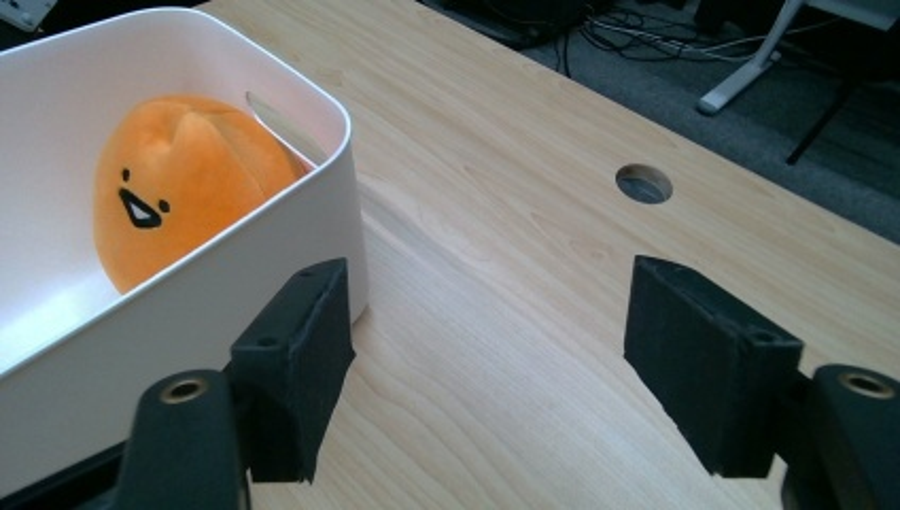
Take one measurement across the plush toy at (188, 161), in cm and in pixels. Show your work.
Real size: about 9.5 cm
Edge pixels: (94, 225), (251, 120)
Size in the image = sqrt((251 - 94)^2 + (225 - 120)^2) = 189 px
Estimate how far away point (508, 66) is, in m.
0.504
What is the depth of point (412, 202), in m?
0.380
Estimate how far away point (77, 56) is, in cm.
24.9
